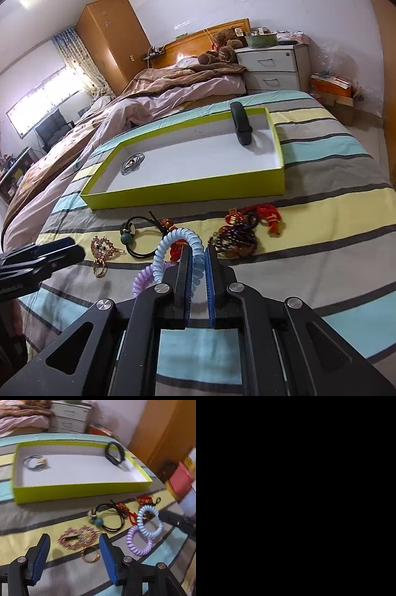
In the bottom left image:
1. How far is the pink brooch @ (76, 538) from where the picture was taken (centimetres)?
14.6
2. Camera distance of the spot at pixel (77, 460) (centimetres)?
26.8
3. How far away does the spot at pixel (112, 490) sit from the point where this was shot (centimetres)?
21.8
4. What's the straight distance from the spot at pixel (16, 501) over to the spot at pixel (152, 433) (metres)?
1.171
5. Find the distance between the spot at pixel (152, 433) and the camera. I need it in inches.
36.0
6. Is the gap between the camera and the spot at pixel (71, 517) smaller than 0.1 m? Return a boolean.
false
